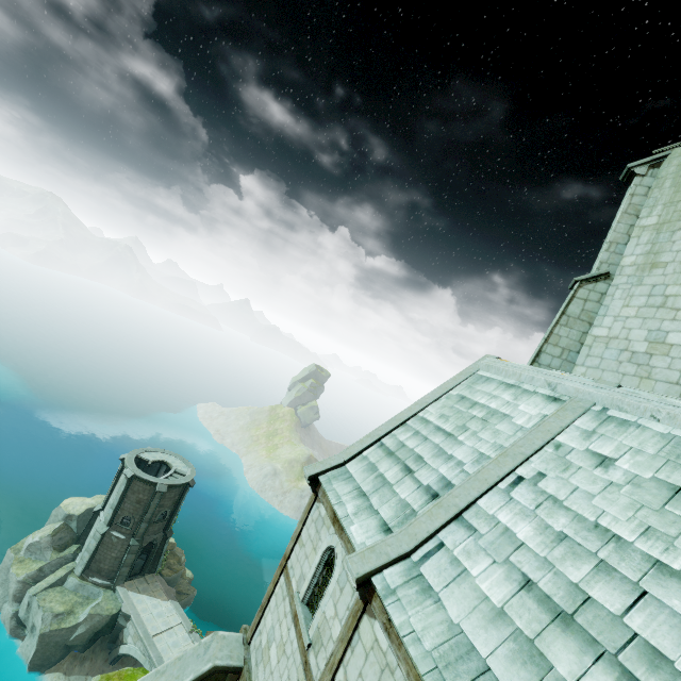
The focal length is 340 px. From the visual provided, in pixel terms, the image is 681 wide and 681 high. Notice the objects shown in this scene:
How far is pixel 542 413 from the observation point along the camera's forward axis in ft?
28.6

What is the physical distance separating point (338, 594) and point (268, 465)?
71453 mm

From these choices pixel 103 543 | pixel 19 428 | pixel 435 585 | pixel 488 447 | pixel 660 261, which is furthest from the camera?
pixel 19 428

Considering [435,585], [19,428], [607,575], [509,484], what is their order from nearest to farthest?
[607,575], [435,585], [509,484], [19,428]

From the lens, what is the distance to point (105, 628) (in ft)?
96.4

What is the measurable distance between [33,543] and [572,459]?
144ft

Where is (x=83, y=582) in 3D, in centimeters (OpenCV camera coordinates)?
(-2316, 2182, 3069)

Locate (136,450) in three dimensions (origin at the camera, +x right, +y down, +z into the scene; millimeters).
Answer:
(-21151, 11431, 35344)

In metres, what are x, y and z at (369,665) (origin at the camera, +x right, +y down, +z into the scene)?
(0.54, 6.03, 6.31)

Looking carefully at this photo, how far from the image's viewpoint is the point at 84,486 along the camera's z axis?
5959 cm

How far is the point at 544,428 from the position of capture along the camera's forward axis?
26.9 feet

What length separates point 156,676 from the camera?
990 cm

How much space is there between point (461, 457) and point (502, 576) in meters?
3.05

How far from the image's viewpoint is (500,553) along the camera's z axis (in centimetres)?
618

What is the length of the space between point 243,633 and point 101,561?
3006cm

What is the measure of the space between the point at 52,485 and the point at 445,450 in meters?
73.0

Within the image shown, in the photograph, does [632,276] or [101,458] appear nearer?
[632,276]

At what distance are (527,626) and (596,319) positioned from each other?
9588mm

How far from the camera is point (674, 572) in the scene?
15.9 ft

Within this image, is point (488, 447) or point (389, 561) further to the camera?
point (488, 447)

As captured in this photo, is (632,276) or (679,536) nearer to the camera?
(679,536)

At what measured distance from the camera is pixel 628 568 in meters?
5.14

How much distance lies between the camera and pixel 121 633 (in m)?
29.4
